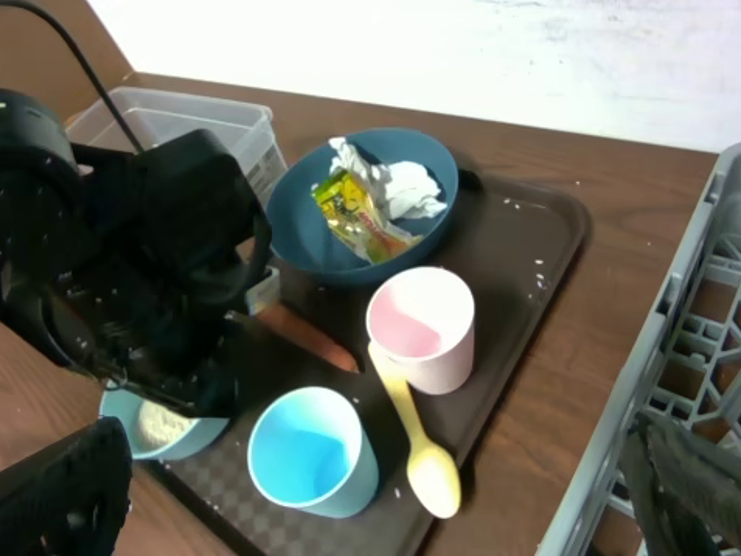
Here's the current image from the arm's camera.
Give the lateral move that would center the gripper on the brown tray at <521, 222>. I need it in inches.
right 5.8
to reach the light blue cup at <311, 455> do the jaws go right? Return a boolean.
False
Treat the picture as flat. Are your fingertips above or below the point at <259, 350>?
Below
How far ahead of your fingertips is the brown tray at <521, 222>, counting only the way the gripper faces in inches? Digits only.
15.4
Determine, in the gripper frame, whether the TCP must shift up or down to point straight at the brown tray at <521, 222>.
down
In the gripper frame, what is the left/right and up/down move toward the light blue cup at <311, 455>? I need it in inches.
left 1.6, then down 7.9
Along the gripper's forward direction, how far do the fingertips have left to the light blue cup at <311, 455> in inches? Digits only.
8.2
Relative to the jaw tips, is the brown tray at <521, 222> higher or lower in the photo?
Higher
